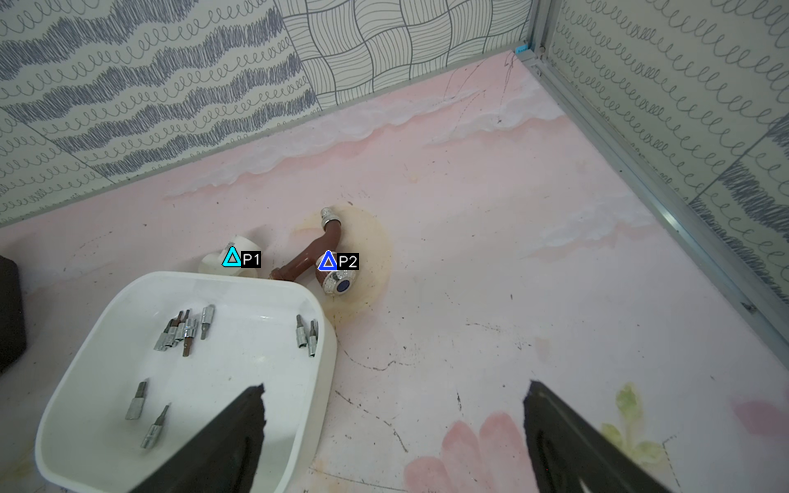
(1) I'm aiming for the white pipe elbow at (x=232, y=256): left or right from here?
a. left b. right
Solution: a
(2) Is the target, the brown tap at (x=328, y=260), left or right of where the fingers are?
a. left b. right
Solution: a
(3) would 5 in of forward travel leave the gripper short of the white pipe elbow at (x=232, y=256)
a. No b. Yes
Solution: b
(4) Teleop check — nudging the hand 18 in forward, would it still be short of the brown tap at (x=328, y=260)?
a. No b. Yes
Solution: a
